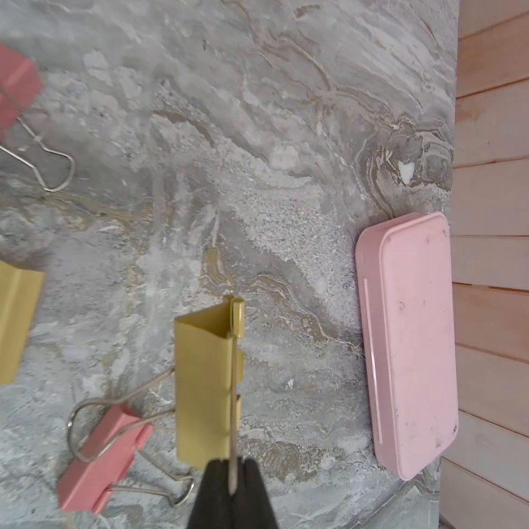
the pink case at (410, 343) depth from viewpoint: 0.29 meters
